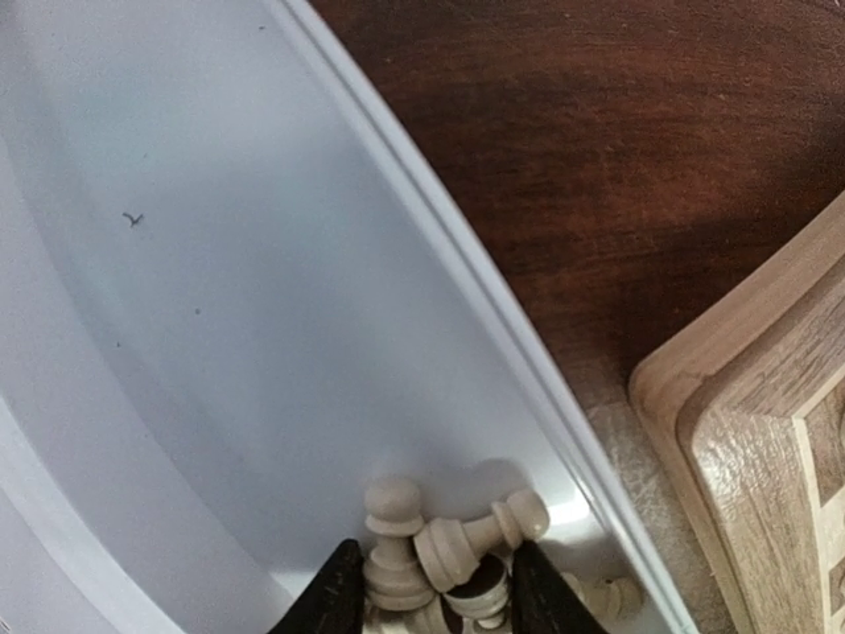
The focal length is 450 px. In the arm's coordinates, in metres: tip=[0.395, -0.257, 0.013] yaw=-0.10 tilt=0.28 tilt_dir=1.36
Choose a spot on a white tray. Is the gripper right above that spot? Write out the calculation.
White tray: pixel (300, 330)
Spot straight below the gripper: (439, 560)
Error right in the picture ≈ -0.028 m
Error up in the picture ≈ 0.052 m
Picture right, in the arm's axes = (cos(yaw), sin(yaw)) = (cos(-0.10), sin(-0.10)) = (0.995, -0.100)
Picture up, in the arm's axes = (-sin(yaw), cos(yaw)) = (0.100, 0.995)
Move = error right * picture right + error up * picture up = -0.028 * (0.995, -0.100) + 0.052 * (0.100, 0.995) = (-0.023, 0.055) m
New position = tip + move = (0.395, -0.257) + (-0.023, 0.055) = (0.372, -0.202) m
Length of the move = sqrt((-0.023)^2 + 0.055^2) = 0.060 m
Lined up (within 0.02 m)? 0.060 >= 0.02, so no
